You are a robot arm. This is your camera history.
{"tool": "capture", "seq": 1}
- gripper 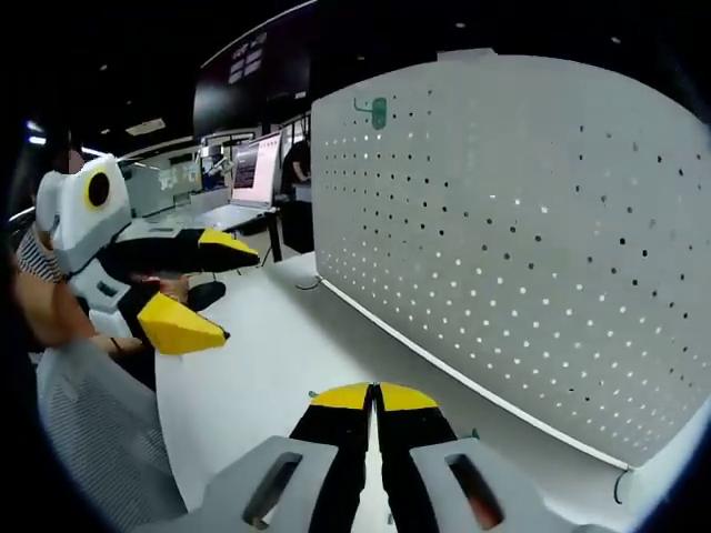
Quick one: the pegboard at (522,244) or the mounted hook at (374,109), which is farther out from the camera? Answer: mounted hook
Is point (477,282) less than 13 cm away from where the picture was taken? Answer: No
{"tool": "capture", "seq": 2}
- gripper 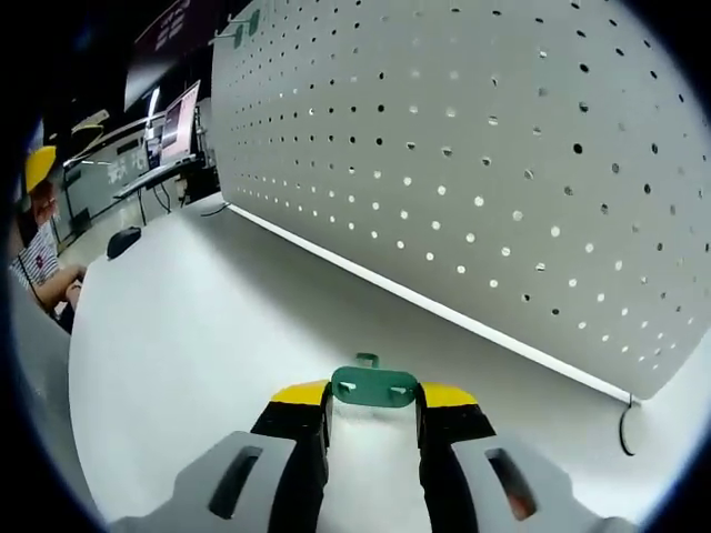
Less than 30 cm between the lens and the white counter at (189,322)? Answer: Yes
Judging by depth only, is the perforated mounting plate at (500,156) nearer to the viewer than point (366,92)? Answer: Yes
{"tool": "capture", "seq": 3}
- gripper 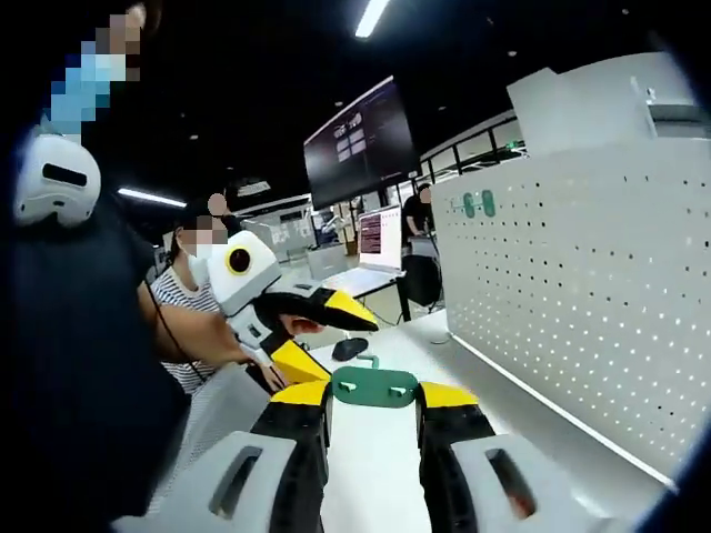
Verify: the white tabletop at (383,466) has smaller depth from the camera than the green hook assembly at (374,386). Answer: No
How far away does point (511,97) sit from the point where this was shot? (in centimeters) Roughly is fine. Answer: 192
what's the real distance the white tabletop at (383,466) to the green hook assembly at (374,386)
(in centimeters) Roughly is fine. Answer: 25
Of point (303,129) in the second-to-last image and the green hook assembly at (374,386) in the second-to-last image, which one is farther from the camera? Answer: point (303,129) in the second-to-last image
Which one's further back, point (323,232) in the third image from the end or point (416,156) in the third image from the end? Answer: point (323,232) in the third image from the end
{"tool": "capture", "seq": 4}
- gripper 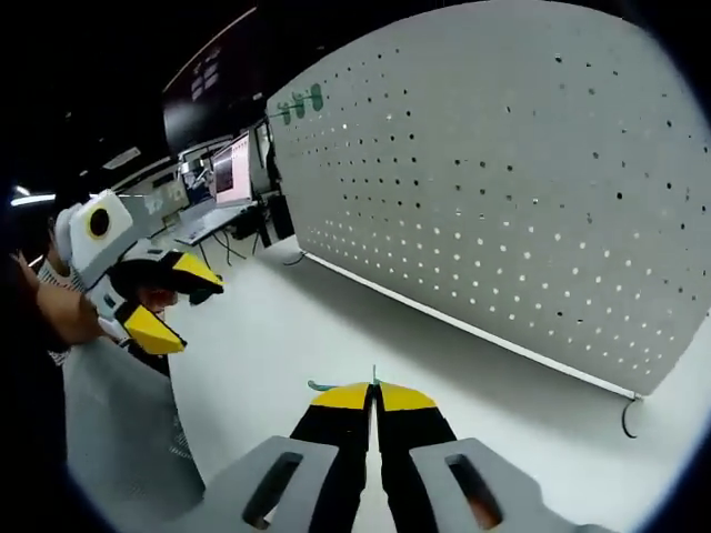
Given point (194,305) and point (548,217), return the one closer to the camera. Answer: point (548,217)
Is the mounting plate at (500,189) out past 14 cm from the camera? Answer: Yes
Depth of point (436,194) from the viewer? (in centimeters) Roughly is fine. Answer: 23
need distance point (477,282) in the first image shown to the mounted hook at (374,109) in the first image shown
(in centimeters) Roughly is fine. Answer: 25
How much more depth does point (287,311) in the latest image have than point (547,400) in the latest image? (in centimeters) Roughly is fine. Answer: 20
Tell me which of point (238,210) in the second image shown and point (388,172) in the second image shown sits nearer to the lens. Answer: point (388,172) in the second image shown
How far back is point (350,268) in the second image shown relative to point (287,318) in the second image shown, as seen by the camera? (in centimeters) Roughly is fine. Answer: 5
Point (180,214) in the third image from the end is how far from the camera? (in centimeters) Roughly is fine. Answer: 39
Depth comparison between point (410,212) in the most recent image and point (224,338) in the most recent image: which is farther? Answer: point (224,338) in the most recent image
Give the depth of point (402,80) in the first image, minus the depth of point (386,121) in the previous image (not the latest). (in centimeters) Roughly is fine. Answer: -40
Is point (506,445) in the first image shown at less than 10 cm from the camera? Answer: No
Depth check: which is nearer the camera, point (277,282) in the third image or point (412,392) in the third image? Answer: point (412,392) in the third image
